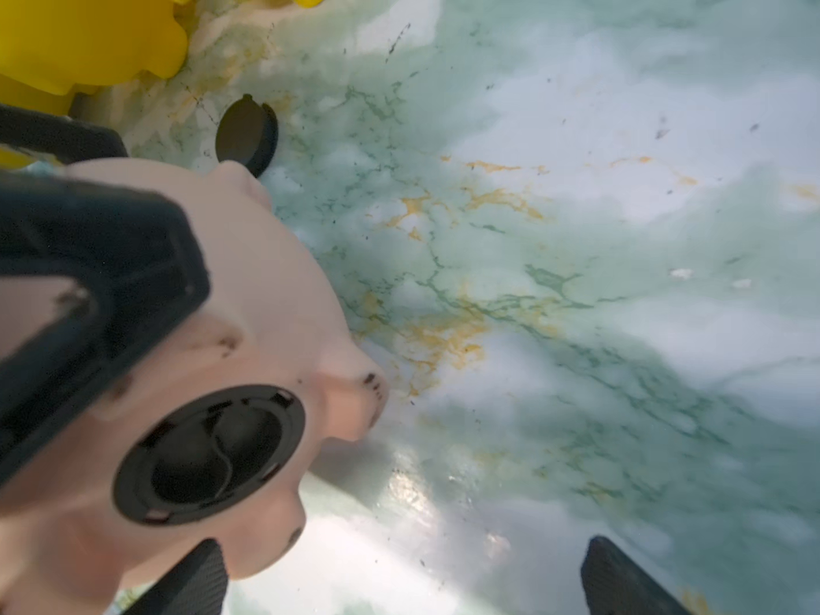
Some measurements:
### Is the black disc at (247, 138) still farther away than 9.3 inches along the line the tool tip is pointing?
No

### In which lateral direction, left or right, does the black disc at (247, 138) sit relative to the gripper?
Left

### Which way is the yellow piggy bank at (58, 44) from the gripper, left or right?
Left

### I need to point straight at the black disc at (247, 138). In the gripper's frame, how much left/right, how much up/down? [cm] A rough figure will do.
Left 7 centimeters, up 9 centimeters

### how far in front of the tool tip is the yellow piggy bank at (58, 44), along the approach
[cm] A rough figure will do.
Approx. 15 centimeters

